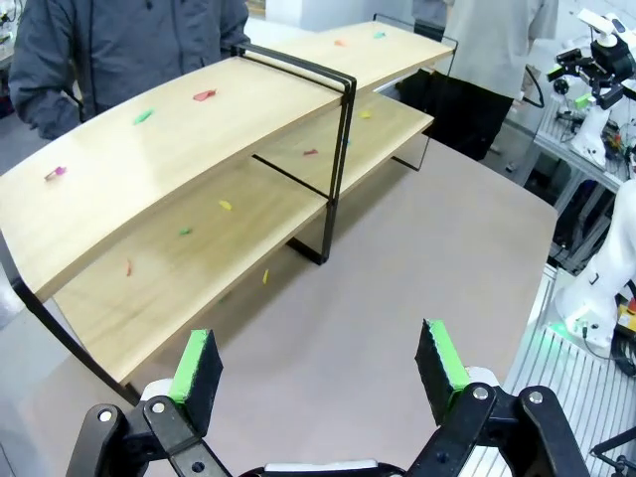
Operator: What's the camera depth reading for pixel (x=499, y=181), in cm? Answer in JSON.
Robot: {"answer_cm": 92.0}
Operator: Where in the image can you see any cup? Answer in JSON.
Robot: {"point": null}
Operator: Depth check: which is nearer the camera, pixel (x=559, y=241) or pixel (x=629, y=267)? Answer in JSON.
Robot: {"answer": "pixel (x=629, y=267)"}
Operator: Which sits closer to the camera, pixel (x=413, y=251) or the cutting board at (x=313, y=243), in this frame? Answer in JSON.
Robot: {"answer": null}
